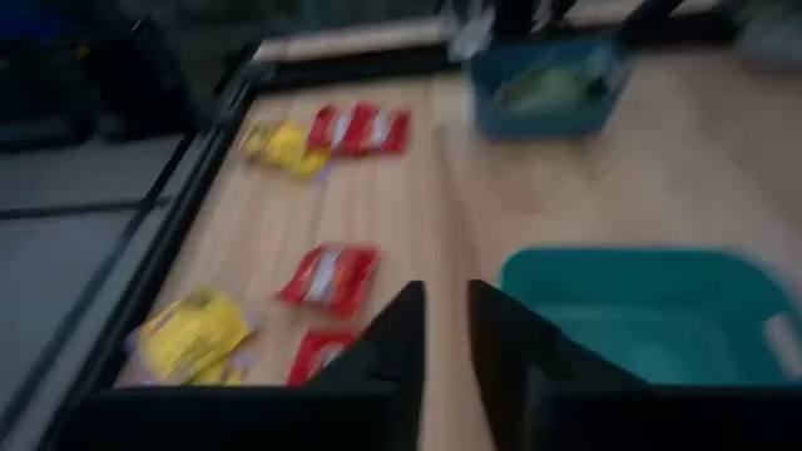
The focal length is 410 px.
Should a gripper that must stay clear of the red packet at pixel column 327, row 286 avoid moving right from the yellow packet at pixel column 193, row 333, as seen by the camera? Yes.
In a left-right flipped copy of this picture, which side would the yellow packet at pixel column 193, row 333 be on relative to the red packet at pixel column 327, row 286, left or right? Right.
